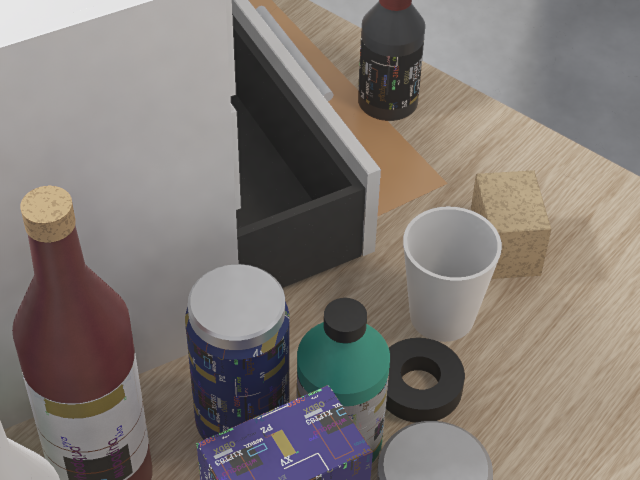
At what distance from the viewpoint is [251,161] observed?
47.08 inches

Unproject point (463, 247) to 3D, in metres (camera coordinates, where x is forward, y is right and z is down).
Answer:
(1.075, 0.118, 0.006)

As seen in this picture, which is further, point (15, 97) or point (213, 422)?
point (213, 422)

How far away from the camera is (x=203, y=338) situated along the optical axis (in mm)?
906

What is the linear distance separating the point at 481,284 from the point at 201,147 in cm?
25.8

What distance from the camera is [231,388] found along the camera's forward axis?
3.060 ft

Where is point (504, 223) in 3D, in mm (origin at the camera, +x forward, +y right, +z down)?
(1086, 153, -14)

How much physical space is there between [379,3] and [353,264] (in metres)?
0.242

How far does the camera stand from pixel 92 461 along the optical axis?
910 millimetres

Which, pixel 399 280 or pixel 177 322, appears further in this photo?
pixel 399 280

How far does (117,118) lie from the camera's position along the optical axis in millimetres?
850

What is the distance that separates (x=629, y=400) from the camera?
41.17 inches

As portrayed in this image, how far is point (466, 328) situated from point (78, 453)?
343mm

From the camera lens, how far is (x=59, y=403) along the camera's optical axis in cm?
85.7

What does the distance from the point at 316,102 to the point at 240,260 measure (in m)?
0.155

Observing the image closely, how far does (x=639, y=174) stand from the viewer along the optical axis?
99.75 inches

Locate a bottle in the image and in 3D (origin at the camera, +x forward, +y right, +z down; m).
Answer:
(77, 354), at (0.825, -0.153, 0.072)

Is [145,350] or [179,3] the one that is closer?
[179,3]
